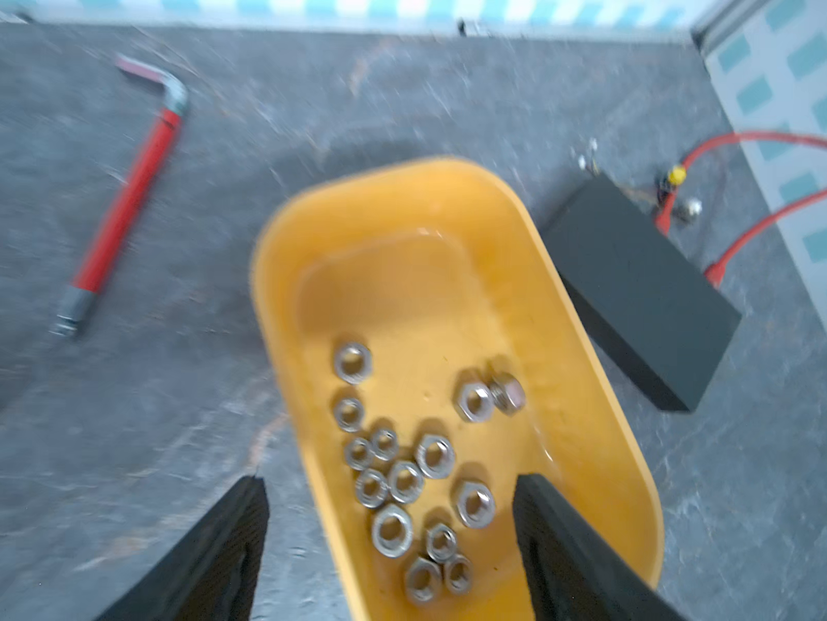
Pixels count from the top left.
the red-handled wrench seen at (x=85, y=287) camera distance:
20.6 cm
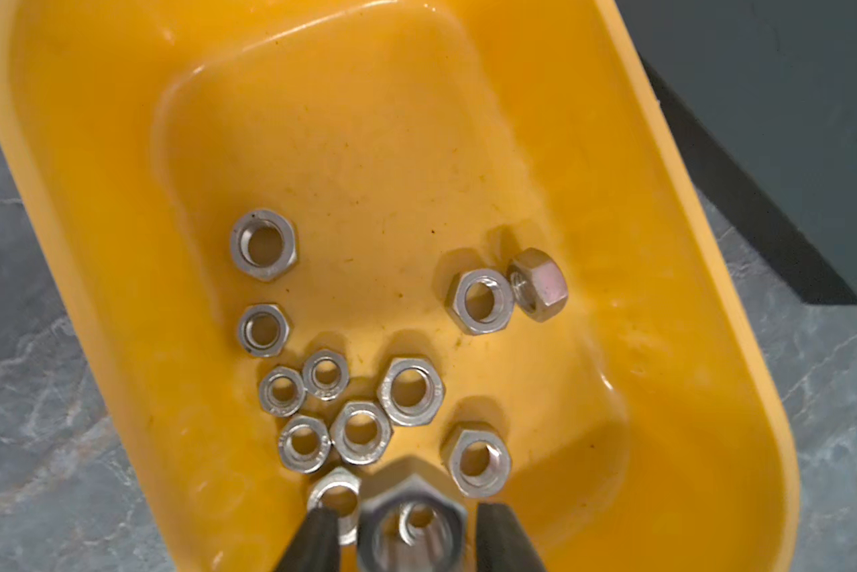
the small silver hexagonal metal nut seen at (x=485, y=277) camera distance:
17.9 cm
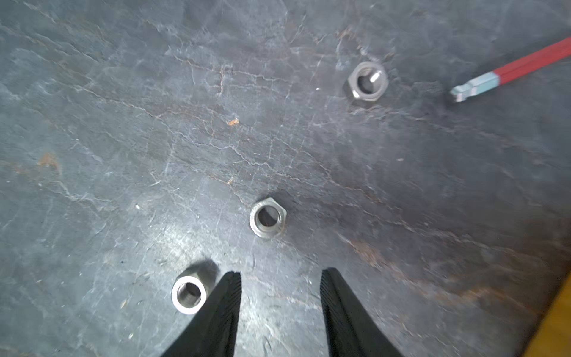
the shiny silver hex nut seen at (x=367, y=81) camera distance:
13.4 cm
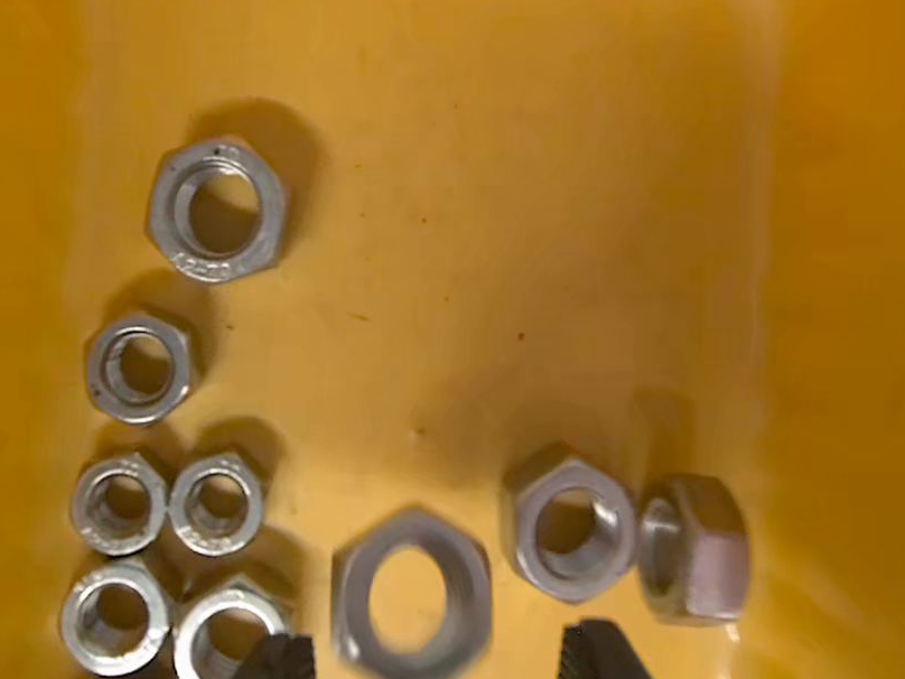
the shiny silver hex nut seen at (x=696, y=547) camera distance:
13.5 cm
